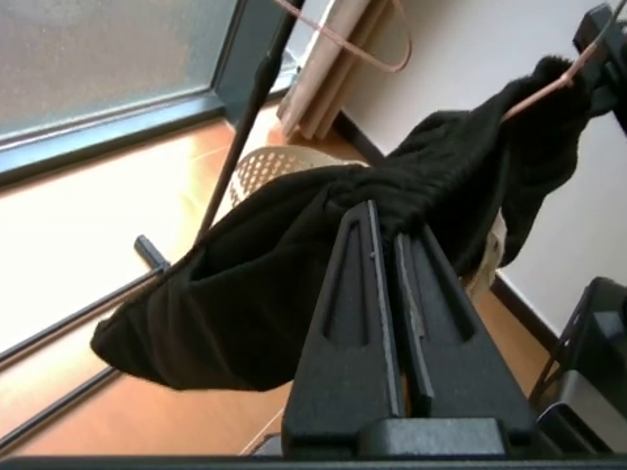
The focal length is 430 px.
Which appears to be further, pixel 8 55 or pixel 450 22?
pixel 450 22

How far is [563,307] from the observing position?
1.50 m

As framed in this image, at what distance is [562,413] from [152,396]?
929mm

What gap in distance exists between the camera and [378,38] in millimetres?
1398

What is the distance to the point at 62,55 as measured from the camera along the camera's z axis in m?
1.11

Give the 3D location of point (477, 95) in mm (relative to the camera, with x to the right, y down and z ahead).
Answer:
(527, -448, 1317)

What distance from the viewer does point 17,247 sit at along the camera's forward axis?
3.643 feet

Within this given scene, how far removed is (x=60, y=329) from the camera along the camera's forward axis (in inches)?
41.11

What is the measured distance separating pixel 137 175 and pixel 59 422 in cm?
71.7

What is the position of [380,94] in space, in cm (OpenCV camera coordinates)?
(25.3, -52.4, 156.2)

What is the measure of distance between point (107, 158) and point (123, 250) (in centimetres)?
32.3

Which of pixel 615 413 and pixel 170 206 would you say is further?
pixel 170 206

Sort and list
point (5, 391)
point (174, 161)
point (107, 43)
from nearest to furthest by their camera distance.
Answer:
point (5, 391) < point (107, 43) < point (174, 161)

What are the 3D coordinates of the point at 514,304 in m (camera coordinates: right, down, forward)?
(0.808, 0.281, 1.640)

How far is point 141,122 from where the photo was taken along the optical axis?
141.3 centimetres

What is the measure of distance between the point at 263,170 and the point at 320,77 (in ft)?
1.53

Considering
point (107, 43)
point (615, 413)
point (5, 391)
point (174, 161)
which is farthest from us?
point (174, 161)

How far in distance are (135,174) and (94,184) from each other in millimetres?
121

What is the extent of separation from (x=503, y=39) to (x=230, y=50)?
34.87 inches

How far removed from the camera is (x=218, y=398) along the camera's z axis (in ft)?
3.65

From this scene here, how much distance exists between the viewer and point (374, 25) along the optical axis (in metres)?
1.33

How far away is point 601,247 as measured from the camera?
132.7cm

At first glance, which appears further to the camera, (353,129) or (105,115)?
(353,129)
